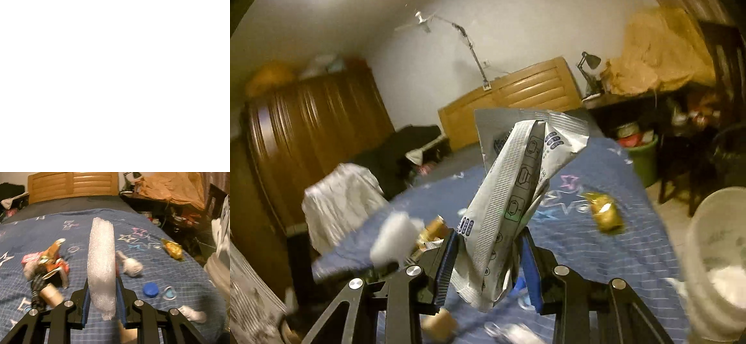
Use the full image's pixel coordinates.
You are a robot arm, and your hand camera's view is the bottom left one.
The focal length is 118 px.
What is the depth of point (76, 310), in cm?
7.4
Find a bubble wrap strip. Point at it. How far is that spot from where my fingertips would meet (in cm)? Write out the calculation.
Where the fingertips would meet: at (103, 284), depth: about 13.1 cm
Bubble wrap strip: at (101, 264), depth: about 10.8 cm
Forward = object depth - fingertip depth = 10.8 - 13.1 = -2.3 cm
Right of the fingertips: about -0.2 cm
Down from the fingertips: about -2.4 cm
Distance = sqrt(forward^2 + right^2 + down^2) = sqrt((-2.3)^2 + (-0.2)^2 + (-2.4)^2) = 3.3 cm
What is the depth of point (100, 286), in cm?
10.4
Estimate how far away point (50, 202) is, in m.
1.434
